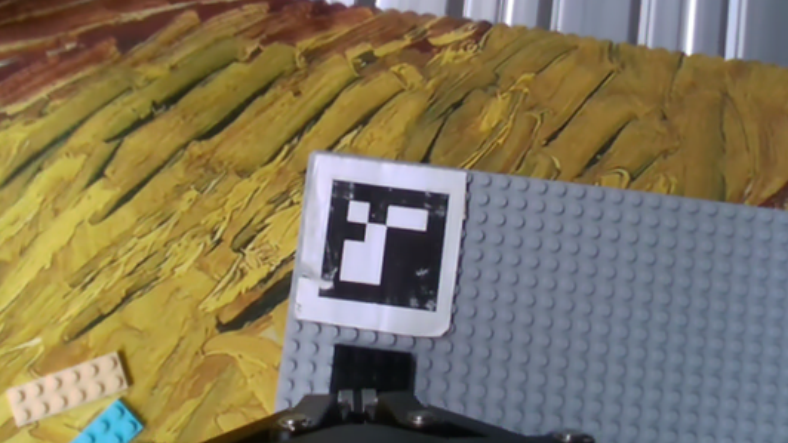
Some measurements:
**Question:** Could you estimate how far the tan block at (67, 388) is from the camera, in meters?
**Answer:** roughly 0.277m

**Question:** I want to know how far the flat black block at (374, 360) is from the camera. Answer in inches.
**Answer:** roughly 10.9in

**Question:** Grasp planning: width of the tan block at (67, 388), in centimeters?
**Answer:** roughly 1.6cm

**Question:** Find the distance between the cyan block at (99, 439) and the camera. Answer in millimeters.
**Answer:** roughly 275mm

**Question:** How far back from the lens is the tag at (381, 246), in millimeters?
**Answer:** roughly 281mm

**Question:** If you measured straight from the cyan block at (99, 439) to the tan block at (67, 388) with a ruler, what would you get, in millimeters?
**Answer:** roughly 25mm

